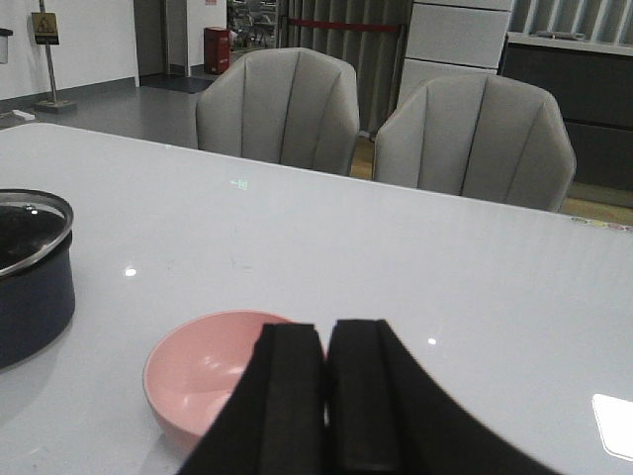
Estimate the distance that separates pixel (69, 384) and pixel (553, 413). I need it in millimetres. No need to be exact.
411 mm.
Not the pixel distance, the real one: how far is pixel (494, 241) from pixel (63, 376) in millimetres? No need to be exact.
581 mm.
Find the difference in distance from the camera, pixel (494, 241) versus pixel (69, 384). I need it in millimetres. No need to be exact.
319 mm.
